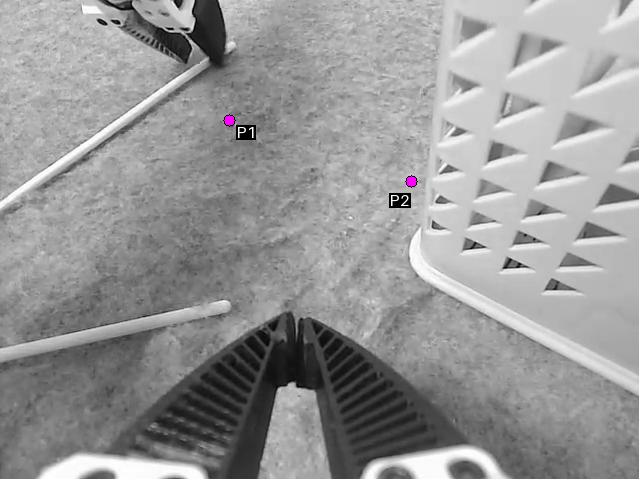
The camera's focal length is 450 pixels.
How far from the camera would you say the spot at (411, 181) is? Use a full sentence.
Relative to the camera, the spot at (411, 181) sits at a depth of 22.3 cm.
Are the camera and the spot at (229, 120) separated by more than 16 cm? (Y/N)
Y
